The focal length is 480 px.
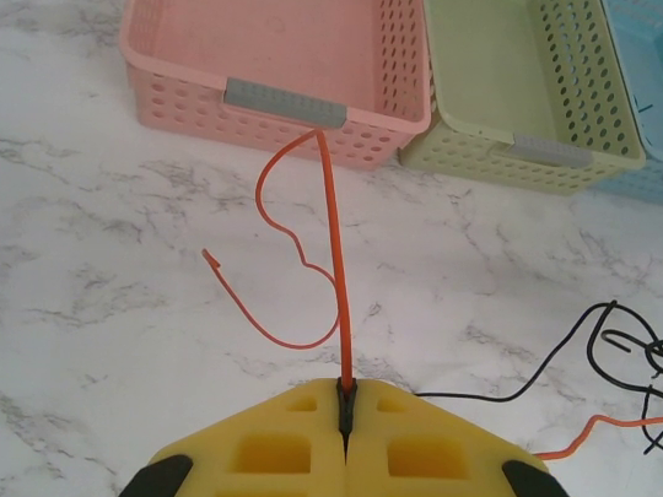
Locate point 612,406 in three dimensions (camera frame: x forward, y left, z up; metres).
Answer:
(0.405, -0.244, -0.138)

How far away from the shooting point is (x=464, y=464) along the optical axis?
6.4 centimetres

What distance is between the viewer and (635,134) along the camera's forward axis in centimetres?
41.8

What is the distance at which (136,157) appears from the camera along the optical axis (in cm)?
35.3

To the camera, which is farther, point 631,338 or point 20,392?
point 631,338

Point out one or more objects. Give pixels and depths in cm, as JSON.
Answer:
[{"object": "baskets", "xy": [284, 39], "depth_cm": 43.2}]

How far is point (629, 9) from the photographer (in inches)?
23.55

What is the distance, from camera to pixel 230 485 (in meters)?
0.059

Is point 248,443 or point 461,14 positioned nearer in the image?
point 248,443

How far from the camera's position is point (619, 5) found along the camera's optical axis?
59.3 cm

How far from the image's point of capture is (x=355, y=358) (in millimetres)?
349

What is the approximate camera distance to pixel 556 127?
1.659ft

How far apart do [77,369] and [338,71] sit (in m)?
0.320

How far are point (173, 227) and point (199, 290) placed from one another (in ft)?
0.162

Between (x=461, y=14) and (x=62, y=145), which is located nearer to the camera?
(x=62, y=145)

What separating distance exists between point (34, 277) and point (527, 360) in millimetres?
371

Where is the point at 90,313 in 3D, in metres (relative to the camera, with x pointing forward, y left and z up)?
(0.305, 0.153, -0.041)

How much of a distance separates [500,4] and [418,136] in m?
0.285
